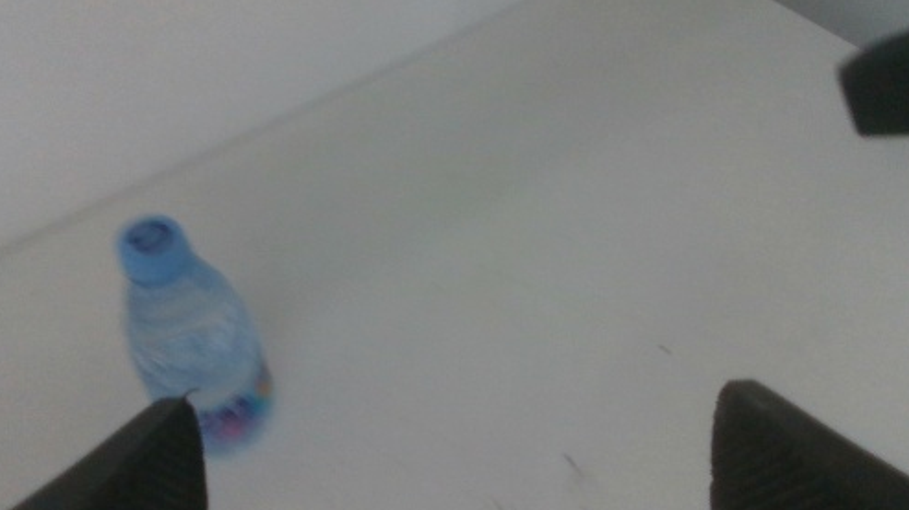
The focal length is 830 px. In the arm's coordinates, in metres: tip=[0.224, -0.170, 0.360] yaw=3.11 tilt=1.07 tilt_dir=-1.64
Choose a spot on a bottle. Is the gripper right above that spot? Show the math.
Bottle: at (192, 339)
Going straight down, the gripper lands: below the picture
Gap right in the picture ≈ -0.114 m
Gap up in the picture ≈ 0.183 m
Picture right, in the arm's axes = (cos(yaw), sin(yaw)) = (cos(3.11), sin(3.11)) = (-1.000, 0.032)
Picture up, in the arm's axes = (-sin(yaw), cos(yaw)) = (-0.032, -1.000)
Move = gap right × picture right + gap up × picture up = -0.114 × (-1.000, 0.032) + 0.183 × (-0.032, -1.000) = (0.108, -0.187) m
Goal = tip + move = (0.224, -0.170) + (0.108, -0.187) = (0.332, -0.357) m
Length of the move = √(0.108² + (-0.187)²) = 0.216 m
Lined up (within 0.02 m)? 0.216 ≥ 0.02, so no
